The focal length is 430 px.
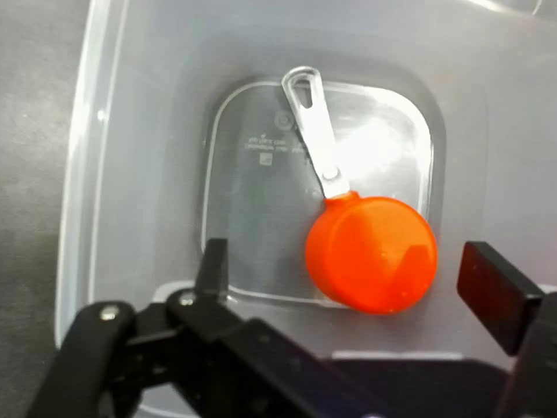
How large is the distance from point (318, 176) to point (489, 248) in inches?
3.64

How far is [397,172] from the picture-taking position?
22.5 centimetres

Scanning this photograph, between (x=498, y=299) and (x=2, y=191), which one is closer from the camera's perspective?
(x=498, y=299)

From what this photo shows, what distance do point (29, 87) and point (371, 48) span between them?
177 millimetres

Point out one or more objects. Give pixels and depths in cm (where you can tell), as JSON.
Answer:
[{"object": "orange measuring cup", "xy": [371, 255], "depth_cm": 17.8}, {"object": "clear handle", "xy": [316, 127]}, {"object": "clear plastic container", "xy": [80, 144]}]

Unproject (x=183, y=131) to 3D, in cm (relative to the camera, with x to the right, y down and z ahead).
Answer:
(-4.9, -4.0, 21.6)

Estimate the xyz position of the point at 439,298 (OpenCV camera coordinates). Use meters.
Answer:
(0.084, 0.046, 0.224)

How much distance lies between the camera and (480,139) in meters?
0.226

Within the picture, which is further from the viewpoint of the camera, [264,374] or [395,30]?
[395,30]

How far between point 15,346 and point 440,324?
0.218m

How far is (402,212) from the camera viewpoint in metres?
0.182

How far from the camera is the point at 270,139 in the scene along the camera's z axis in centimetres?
22.1

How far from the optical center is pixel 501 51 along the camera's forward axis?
226 mm

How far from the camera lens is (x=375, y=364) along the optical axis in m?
0.093

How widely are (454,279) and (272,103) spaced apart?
5.20 inches

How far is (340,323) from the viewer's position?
0.222 meters

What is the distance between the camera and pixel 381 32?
0.223m
